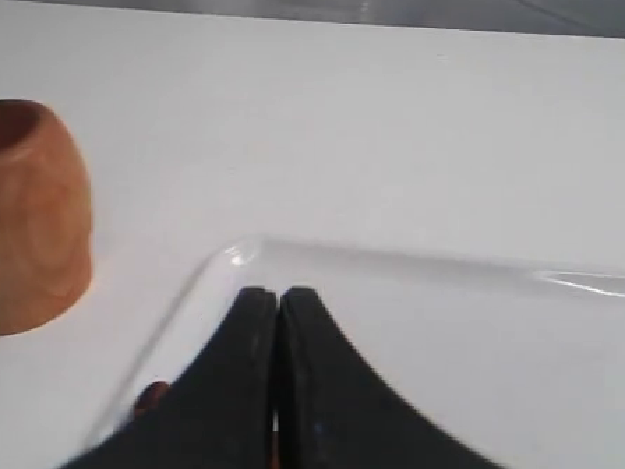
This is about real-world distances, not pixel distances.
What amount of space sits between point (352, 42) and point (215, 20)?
19.3 cm

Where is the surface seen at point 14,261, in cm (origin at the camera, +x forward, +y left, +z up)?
(35.5, 15.6, -1.4)

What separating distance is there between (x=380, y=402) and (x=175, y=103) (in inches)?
22.71

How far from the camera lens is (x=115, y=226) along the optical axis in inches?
18.52

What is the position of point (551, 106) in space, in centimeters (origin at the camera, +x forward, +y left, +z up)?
(56.6, -19.3, 10.4)

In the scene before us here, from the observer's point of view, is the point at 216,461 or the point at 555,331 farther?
the point at 555,331

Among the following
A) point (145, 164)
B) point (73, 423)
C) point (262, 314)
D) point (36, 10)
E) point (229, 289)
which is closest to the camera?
point (262, 314)

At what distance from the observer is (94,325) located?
39.4 centimetres

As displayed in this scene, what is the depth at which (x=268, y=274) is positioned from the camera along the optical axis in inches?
16.61

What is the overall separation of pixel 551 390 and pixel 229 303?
175 mm

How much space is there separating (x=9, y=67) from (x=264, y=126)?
33.9cm

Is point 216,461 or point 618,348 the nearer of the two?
point 216,461

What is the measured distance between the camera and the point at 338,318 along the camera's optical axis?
1.277 feet

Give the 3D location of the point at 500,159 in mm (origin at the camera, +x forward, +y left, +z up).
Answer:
(506, -135, 54)

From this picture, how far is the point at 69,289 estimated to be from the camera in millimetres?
398

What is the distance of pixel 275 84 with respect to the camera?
64.1 centimetres

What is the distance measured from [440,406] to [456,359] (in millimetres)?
32

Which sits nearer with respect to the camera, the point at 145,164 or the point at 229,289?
the point at 229,289

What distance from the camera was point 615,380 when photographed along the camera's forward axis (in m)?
0.34

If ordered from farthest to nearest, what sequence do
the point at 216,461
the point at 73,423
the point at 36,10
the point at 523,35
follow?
the point at 36,10 → the point at 523,35 → the point at 73,423 → the point at 216,461

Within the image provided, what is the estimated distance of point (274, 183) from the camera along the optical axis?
1.644 ft

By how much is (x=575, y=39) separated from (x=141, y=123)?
1.377 feet

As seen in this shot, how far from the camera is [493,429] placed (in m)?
0.33
